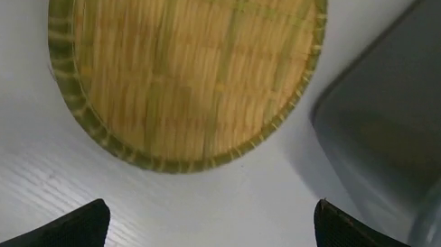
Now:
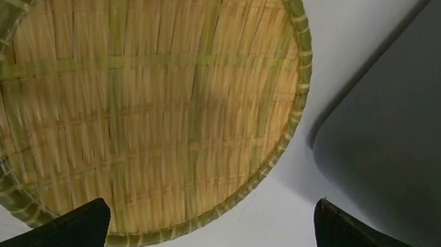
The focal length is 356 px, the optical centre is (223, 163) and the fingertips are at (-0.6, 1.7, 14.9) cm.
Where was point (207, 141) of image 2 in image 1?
[231, 84]
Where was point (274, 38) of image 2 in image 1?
out of view
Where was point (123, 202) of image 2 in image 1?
[153, 124]
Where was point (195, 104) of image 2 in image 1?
[227, 46]
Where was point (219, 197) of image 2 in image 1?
[233, 142]
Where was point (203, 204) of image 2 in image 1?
[219, 145]
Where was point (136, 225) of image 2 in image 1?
[160, 151]
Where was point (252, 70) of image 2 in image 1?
[277, 25]
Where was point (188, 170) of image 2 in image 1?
[211, 109]
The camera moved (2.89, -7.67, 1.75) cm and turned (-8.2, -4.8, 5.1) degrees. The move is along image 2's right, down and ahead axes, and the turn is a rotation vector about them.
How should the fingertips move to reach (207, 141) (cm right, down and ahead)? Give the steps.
In image 1: (231, 84)
Lens distortion: small
With the camera's turn undone = (231, 84) rotated by (8.2, 4.8, -5.1) degrees = (252, 26)
Disparity in y = 26 - 141 = -115 px
Pixels from centre = 26 - 163 = -137 px
Depth = (focal length × move down - pixels from centre × move ahead) / disparity = (356 × (-7.67) - (-137) × 1.75) / (-115) = (-2730.52 - (-239.75)) / (-115) = -2490.77 / (-115) = 21.7 cm
Right of the camera = (x - centre x) × depth / focal length = (207 - 223) × 21.7 / 356 = -1.0 cm
Down from the camera = (y - centre y) × depth / focal length = (141 - 163) × 21.7 / 356 = -1.3 cm
From the fingertips = (right, down, depth) - fingertips = (-1.0, -1.3, 21.7) - (-0.6, 1.7, 14.9) = (-0.4, -3.0, 6.8) cm
Between the fingers? no
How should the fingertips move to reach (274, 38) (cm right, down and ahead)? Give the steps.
In image 1: out of view, so can't triangulate
Estimated depth ≈ 19.2 cm
Right of the camera = (x - centre x) × depth / focal length = (274 - 223) × 19.2 / 356 = 2.8 cm
Down from the camera = (y - centre y) × depth / focal length = (38 - 163) × 19.2 / 356 = -6.7 cm
From the fingertips = (right, down, depth) - fingertips = (2.8, -6.7, 19.2) - (-0.6, 1.7, 14.9) = (3.4, -8.4, 4.3) cm
Between the fingers? no
